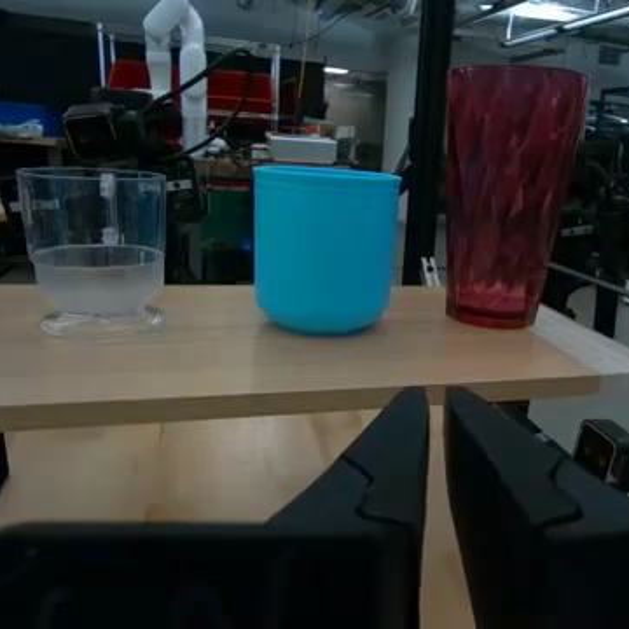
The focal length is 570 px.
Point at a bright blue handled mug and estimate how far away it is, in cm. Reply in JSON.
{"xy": [325, 208], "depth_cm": 30.0}
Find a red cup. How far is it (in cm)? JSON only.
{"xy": [516, 103], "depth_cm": 32.4}
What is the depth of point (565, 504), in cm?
6.2
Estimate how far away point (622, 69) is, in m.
4.701
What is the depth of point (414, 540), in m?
0.065
